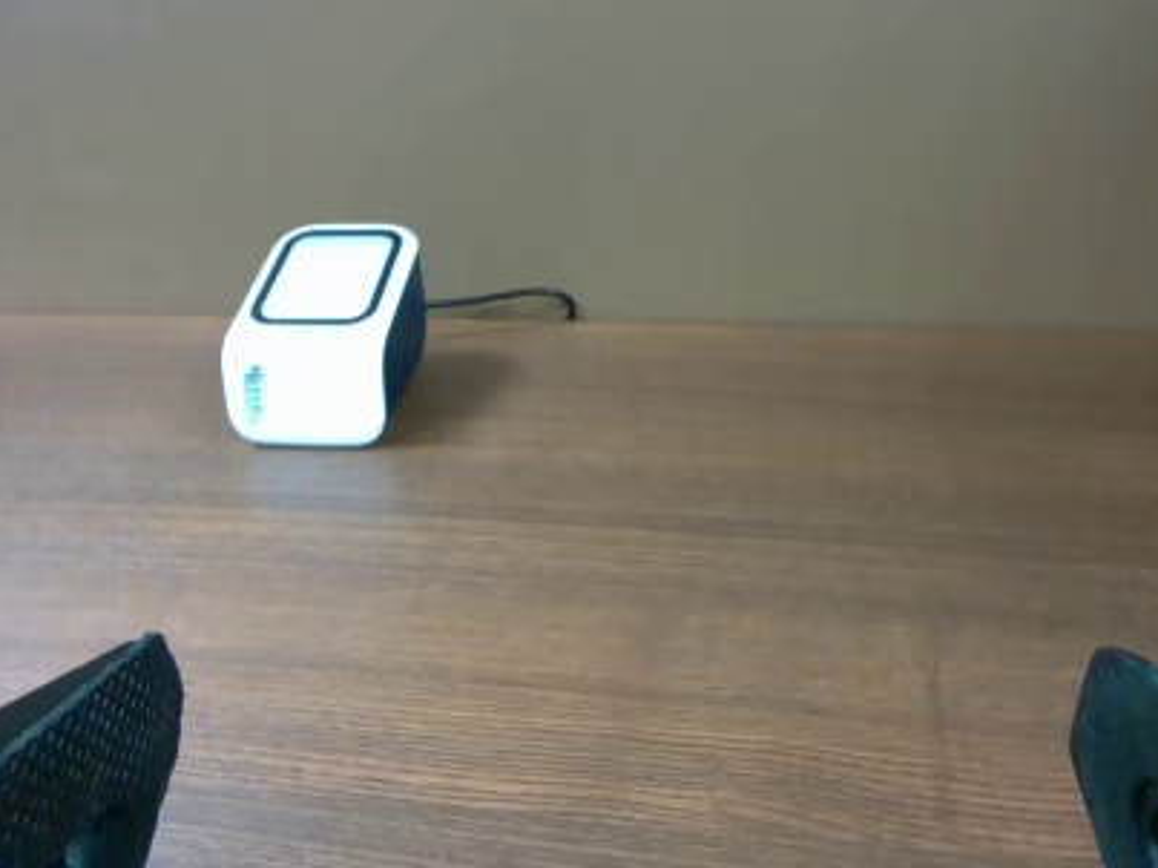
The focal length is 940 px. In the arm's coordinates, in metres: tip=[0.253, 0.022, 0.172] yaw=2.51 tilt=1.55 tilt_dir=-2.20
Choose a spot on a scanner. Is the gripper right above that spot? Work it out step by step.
Scanner: at (329, 334)
Spot straight below the gripper: below the picture
Error right in the picture ≈ -0.163 m
Error up in the picture ≈ 0.375 m
Picture right, in the arm's axes = (cos(yaw), sin(yaw)) = (cos(2.51), sin(2.51)) = (-0.807, 0.590)
Picture up, in the arm's axes = (-sin(yaw), cos(yaw)) = (-0.590, -0.807)
Move = error right * picture right + error up * picture up = -0.163 * (-0.807, 0.590) + 0.375 * (-0.590, -0.807) = (-0.090, -0.399) m
Target = tip + move = (0.253, 0.022) + (-0.090, -0.399) = (0.163, -0.377) m
Distance to move = sqrt((-0.090)^2 + (-0.399)^2) = 0.409 m
Lined up (within 0.02 m)? 0.409 >= 0.02, so no
